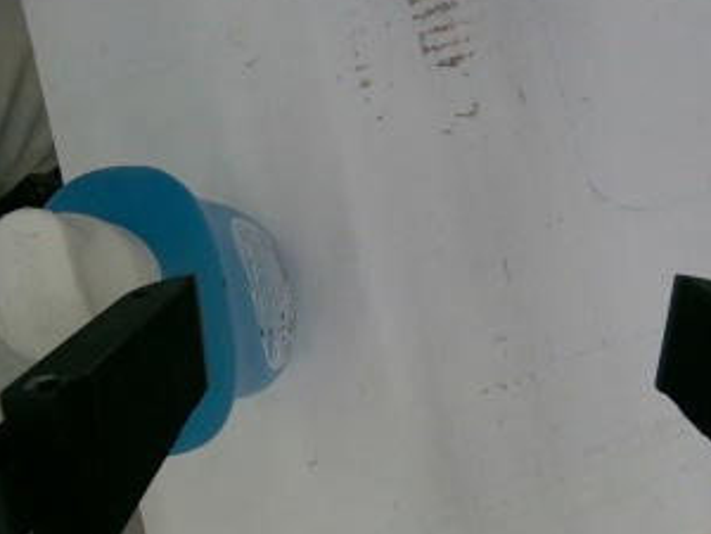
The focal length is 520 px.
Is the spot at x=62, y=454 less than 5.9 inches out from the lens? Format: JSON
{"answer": true}
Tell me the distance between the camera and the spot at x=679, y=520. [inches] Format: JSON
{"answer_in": 11.5}
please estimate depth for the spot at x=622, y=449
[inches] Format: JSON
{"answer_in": 11.6}
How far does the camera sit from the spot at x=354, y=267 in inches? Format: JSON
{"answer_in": 11.9}
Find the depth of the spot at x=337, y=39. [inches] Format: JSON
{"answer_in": 12.3}
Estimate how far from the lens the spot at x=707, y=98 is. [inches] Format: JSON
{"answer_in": 12.1}
